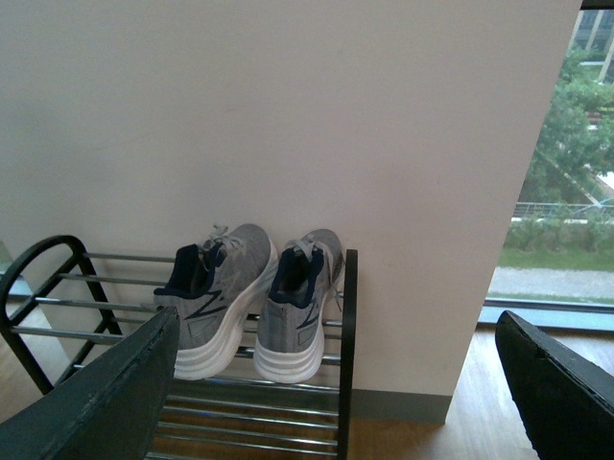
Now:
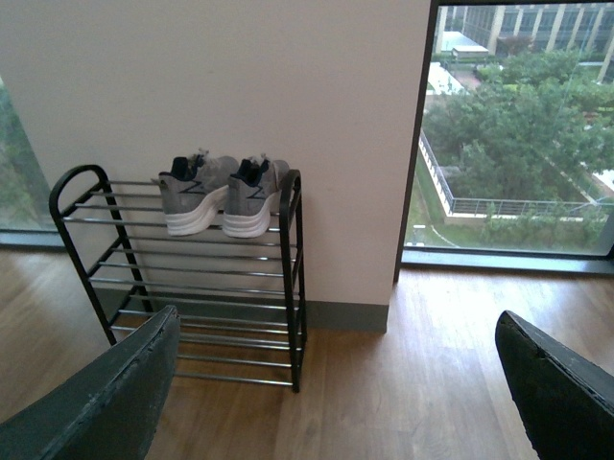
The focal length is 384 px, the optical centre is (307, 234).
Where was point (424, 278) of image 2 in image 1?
hidden
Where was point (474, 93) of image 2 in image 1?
hidden
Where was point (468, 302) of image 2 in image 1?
hidden
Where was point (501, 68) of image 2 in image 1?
hidden
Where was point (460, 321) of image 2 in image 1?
hidden
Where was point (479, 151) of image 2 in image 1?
hidden
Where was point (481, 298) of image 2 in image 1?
hidden
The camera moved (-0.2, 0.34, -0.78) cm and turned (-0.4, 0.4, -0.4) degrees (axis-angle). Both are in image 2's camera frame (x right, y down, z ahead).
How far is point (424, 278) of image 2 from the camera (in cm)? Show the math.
In image 1: hidden, so can't triangulate
Estimated depth ≈ 132.1 cm
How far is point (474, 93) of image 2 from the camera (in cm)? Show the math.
In image 1: hidden, so can't triangulate
Estimated depth ≈ 109.8 cm
